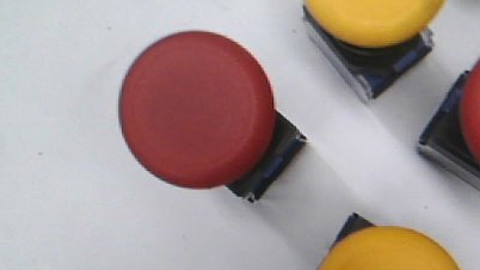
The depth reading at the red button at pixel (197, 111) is 5.5 inches.
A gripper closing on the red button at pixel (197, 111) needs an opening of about 1.5 inches.
